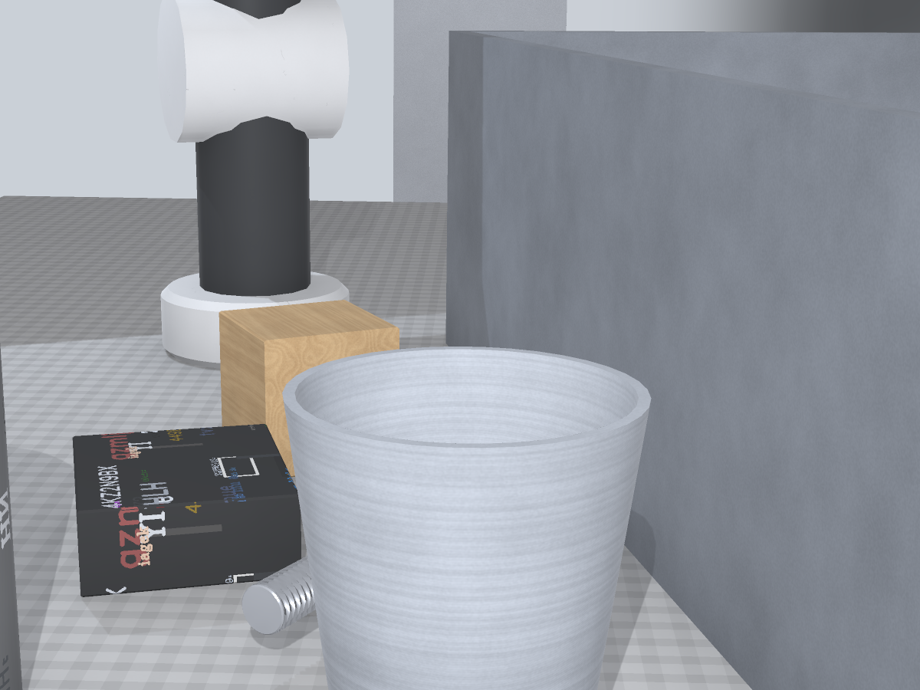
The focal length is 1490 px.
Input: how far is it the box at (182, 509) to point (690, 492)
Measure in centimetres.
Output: 16.5
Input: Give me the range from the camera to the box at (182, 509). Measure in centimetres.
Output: 48.9
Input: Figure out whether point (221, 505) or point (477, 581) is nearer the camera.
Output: point (477, 581)
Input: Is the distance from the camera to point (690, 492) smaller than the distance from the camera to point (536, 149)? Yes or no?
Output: yes
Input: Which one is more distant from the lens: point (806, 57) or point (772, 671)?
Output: point (806, 57)
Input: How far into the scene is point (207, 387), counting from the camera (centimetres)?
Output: 73.4
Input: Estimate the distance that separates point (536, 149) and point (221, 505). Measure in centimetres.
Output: 22.4
